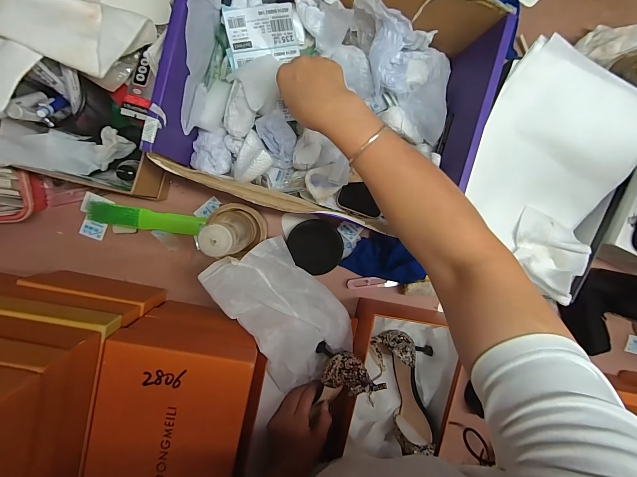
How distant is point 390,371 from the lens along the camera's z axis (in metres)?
0.567

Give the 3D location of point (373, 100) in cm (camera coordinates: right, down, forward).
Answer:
(8.9, -22.3, 49.6)

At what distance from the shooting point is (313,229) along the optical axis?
530 millimetres

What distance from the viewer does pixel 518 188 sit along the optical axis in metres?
0.509

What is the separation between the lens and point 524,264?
1.656 ft

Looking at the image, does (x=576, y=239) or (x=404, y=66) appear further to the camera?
(x=576, y=239)

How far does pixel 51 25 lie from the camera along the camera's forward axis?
34.4 centimetres

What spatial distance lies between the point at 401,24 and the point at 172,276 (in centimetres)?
52.2

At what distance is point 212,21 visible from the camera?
1.400 ft

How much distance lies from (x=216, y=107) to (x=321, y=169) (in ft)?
0.599

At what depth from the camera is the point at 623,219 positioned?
1.567 feet

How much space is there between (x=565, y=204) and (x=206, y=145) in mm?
585

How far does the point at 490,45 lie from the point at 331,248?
0.363 meters

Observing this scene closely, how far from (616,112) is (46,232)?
2.993ft

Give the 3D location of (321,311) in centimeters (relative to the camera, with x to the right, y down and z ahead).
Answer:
(0.4, 11.2, 47.0)

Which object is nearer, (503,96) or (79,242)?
(503,96)

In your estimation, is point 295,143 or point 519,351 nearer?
point 519,351

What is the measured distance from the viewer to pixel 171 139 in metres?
0.428

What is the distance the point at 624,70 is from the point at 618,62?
27mm

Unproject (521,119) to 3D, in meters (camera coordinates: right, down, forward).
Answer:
(0.318, -0.185, 0.481)

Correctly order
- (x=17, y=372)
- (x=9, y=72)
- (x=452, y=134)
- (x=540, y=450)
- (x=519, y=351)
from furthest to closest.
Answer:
1. (x=452, y=134)
2. (x=9, y=72)
3. (x=17, y=372)
4. (x=519, y=351)
5. (x=540, y=450)

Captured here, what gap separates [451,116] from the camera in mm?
464

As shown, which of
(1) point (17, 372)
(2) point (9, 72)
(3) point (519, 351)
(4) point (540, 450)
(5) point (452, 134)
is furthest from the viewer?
(5) point (452, 134)
